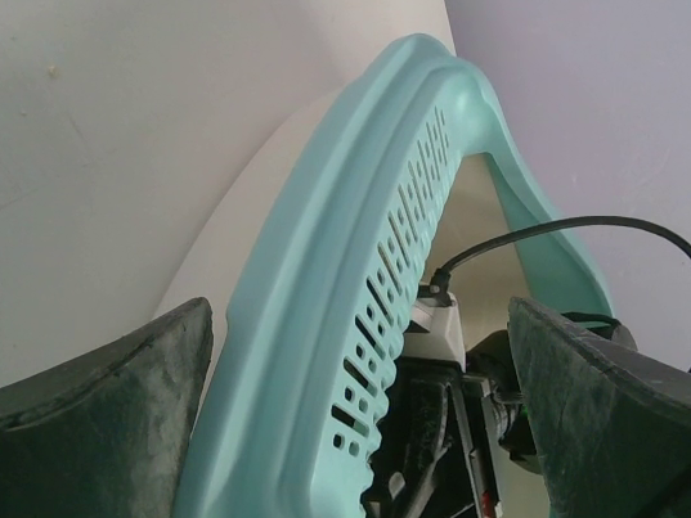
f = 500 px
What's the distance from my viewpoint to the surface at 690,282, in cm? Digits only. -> 69.3
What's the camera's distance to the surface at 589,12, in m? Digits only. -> 0.570
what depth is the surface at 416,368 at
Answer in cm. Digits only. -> 28.8
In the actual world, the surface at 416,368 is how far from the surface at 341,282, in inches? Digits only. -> 5.6
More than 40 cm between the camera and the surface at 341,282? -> no
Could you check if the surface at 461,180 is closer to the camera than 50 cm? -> yes
